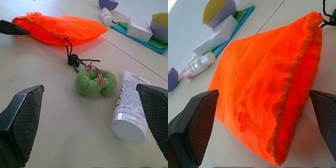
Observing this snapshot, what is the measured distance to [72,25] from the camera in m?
0.316

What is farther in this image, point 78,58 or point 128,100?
point 78,58

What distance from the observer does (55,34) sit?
0.258 m

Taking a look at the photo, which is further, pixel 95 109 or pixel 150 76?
pixel 150 76

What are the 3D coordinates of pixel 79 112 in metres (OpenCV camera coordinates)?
(-0.006, 0.036, 0.178)

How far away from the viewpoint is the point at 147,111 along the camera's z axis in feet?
0.295

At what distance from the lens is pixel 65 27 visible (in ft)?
0.945

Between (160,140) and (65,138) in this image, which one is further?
(65,138)

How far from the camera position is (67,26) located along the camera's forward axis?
299 mm

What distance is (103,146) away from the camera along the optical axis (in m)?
0.152

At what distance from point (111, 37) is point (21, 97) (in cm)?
41.7

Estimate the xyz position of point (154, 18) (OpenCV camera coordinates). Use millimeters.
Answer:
(262, -243, 518)

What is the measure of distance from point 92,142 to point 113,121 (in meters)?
0.034

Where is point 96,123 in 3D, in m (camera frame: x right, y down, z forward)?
(0.015, 0.049, 0.173)

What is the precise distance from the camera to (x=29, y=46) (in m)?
0.262

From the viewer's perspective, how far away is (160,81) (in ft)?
1.008

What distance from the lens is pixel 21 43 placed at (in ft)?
0.856

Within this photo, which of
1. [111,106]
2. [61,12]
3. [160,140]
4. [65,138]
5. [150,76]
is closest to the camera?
[160,140]

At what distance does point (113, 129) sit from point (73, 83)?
9.1 cm

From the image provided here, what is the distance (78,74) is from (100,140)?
0.099 m

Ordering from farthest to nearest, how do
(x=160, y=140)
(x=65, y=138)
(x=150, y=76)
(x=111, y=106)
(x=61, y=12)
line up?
(x=61, y=12), (x=150, y=76), (x=111, y=106), (x=65, y=138), (x=160, y=140)

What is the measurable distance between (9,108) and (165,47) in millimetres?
546

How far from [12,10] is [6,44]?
0.646 feet
